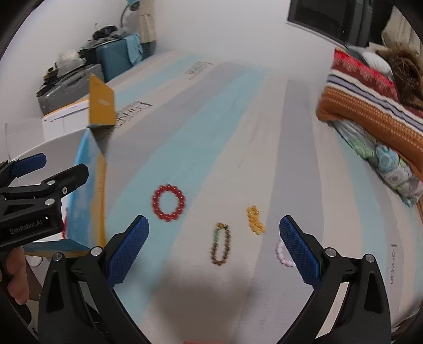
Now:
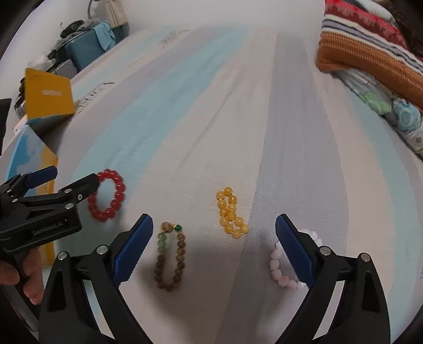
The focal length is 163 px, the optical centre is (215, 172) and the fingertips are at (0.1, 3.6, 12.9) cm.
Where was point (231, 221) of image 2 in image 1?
[255, 224]
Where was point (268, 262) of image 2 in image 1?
[276, 249]
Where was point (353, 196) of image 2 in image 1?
[328, 218]
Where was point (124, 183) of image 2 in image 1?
[183, 196]
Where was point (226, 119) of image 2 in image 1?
[251, 160]
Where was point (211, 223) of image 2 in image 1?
[244, 225]
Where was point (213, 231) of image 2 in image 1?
[245, 230]
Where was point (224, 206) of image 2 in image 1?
[251, 216]
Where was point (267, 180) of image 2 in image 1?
[275, 203]
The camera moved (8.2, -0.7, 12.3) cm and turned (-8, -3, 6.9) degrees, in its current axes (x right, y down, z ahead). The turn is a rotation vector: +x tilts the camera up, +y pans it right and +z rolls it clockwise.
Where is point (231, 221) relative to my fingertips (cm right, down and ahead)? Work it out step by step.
Same point in image 1: (255, 224)
Lens distortion: too large to triangulate
Estimated depth ≈ 17.0 cm
Right of the camera = (x - centre x) * depth / focal length = (231 - 215) * 17.0 / 163 = 1.7 cm
Down from the camera = (y - centre y) * depth / focal length = (221 - 172) * 17.0 / 163 = 5.1 cm
From the fingertips = (right, down, depth) - fingertips = (1.7, 5.1, 17.0) - (0.1, 3.6, 12.9) = (1.6, 1.5, 4.1) cm
Is that point where the fingertips would close? no
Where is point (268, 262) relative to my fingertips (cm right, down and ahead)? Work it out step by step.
Same point in image 1: (276, 249)
Lens distortion: large, but it mostly cancels out here
With the camera's turn undone = (276, 249) rotated by (8, 3, -6.9) degrees = (290, 216)
Parallax in y = 216 - 262 = -46 px
Pixels from centre = 216 - 172 = 44 px
Depth = (focal length * move down - pixels from centre * move ahead) / parallax = (163 * (-0.7) - 44 * 12.3) / (-46) = (-114.1 - 541.2) / (-46) = -655.3 / (-46) = 14.2 cm
Right of the camera ≈ 5.4 cm
Down from the camera ≈ 9.1 cm
From the fingertips = (right, down, depth) - fingertips = (5.4, 9.1, 14.2) - (0.1, 3.6, 12.9) = (5.3, 5.5, 1.3) cm
Is that point where the fingertips would close? no
